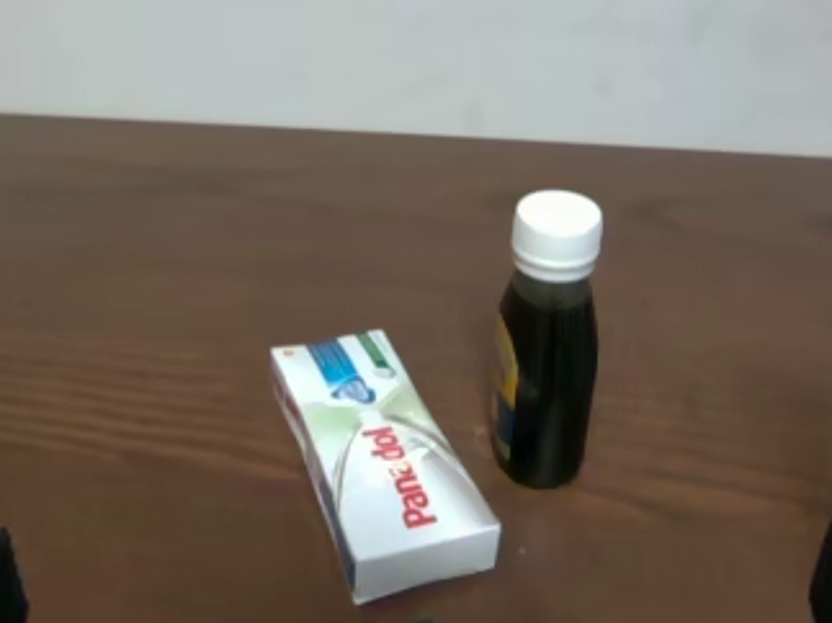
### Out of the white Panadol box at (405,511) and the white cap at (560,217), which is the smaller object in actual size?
The white cap

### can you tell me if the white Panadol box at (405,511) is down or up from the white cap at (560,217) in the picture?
Down

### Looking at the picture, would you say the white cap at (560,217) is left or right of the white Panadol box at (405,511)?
Right

